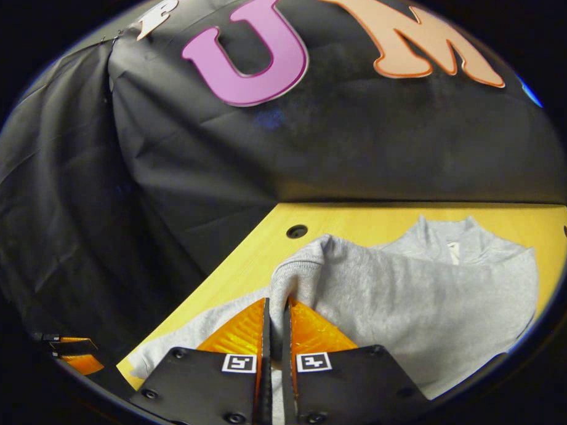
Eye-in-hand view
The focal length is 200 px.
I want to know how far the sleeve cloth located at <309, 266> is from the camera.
139 millimetres

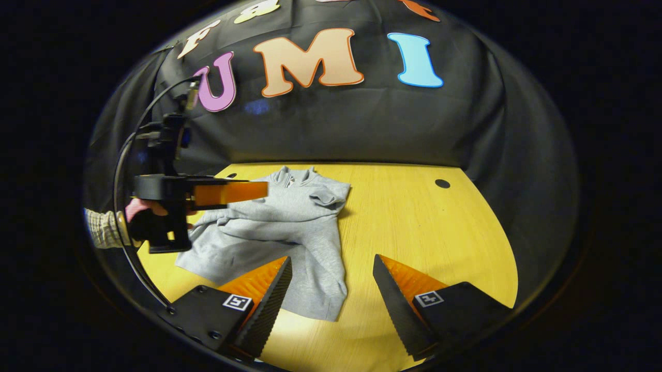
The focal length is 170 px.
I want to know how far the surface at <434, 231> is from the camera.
315 millimetres

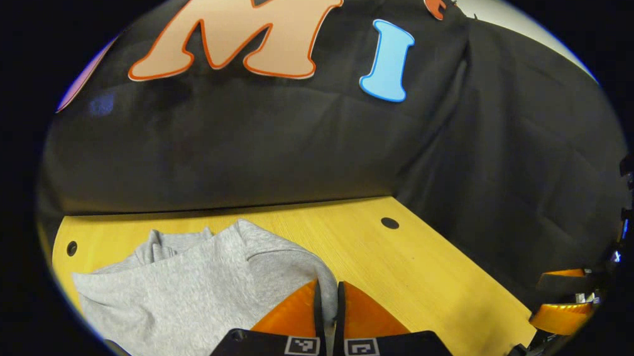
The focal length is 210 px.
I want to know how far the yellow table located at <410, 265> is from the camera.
347 millimetres

